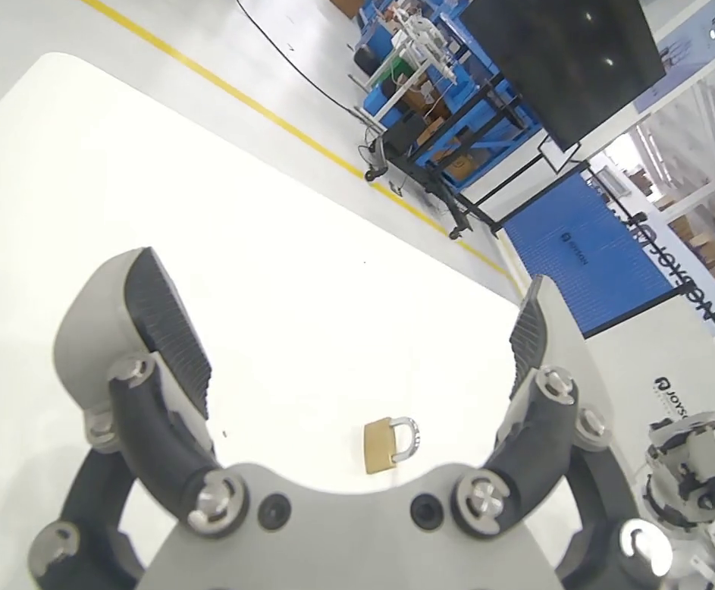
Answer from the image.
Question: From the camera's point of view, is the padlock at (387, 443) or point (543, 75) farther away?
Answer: Point (543, 75)

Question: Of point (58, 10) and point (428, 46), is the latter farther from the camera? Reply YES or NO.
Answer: YES

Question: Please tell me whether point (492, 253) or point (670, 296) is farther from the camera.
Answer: Point (492, 253)

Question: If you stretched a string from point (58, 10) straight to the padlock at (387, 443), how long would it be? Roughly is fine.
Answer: 1.9 m

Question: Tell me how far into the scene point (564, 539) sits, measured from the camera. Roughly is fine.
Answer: 0.5 m

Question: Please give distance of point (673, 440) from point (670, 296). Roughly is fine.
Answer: 3.1 m

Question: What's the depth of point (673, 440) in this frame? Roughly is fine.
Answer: 0.3 m

